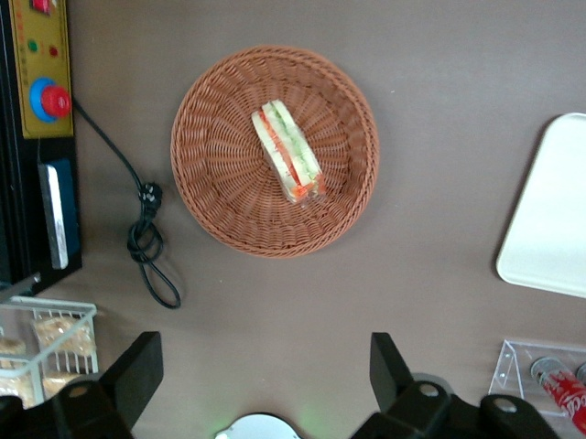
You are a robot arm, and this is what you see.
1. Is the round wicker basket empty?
No, it isn't empty.
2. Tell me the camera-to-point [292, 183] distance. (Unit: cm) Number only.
43
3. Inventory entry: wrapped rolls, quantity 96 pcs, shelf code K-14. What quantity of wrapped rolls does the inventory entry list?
The entry lists 96 pcs of wrapped rolls.
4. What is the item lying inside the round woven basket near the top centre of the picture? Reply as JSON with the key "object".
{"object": "wrapped sandwich"}
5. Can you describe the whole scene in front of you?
A wrapped sandwich lies in a round woven basket on a grey-brown surface, with a white tray to the right and a black and yellow device with a red button and a black cable to the left. At the lower left is a white basket holding wrapped food, and at the lower right are red cans in a clear holder. Dark gripper fingers reach in from the bottom edge.
